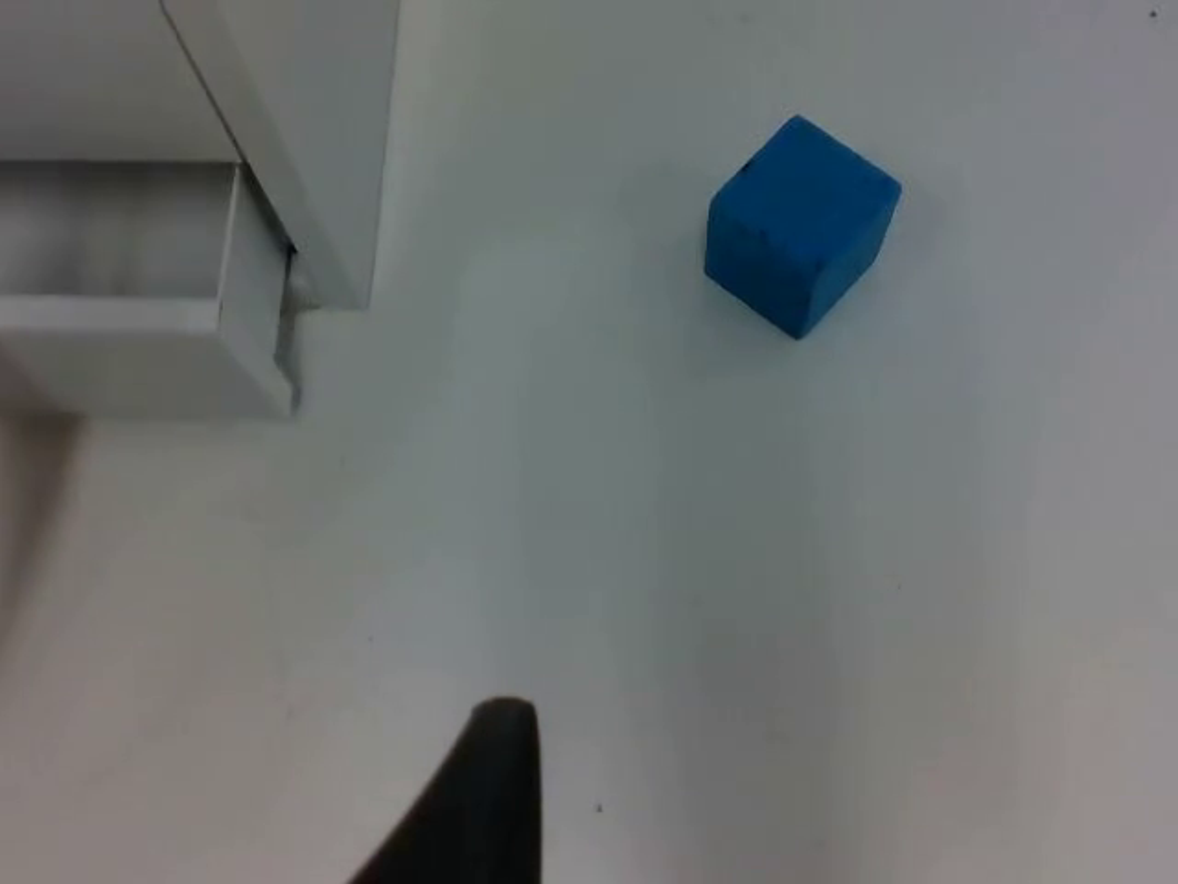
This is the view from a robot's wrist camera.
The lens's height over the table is 39.5 cm.
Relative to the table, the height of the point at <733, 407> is 0.0 cm.
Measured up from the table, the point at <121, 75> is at 13.7 cm.
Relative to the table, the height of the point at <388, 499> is 0.0 cm.
